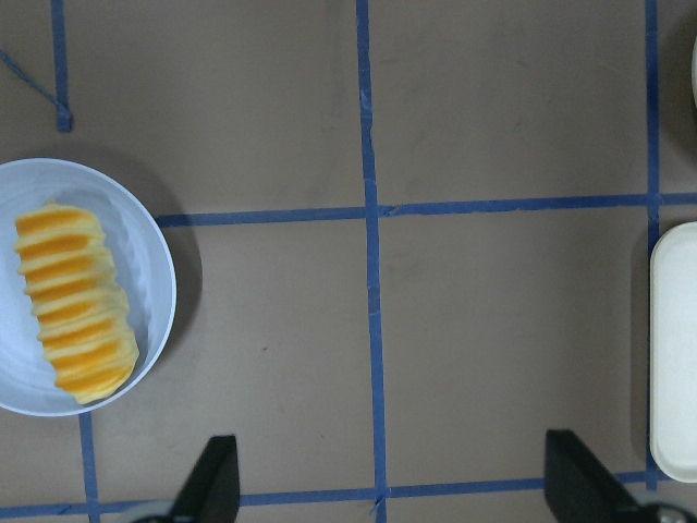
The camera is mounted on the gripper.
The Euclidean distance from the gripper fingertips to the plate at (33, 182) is 37 cm.
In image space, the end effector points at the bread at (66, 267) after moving up.
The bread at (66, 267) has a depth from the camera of 37 cm.
